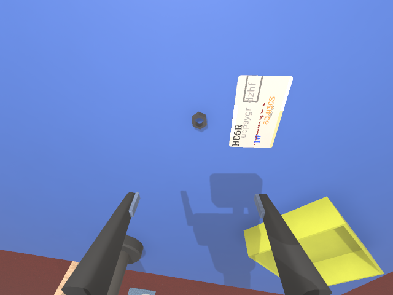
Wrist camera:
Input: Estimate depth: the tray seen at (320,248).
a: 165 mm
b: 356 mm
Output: b
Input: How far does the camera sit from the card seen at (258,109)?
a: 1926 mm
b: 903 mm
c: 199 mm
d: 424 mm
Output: c
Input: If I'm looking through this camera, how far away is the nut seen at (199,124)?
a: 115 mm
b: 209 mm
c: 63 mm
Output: b
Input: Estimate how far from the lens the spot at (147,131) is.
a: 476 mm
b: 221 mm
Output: b
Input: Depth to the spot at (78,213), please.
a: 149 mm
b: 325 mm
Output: b
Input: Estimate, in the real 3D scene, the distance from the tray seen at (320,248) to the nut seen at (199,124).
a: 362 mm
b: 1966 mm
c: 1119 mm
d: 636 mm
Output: a
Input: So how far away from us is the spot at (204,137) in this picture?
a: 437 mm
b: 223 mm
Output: b
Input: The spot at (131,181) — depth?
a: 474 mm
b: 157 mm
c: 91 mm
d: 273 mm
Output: d
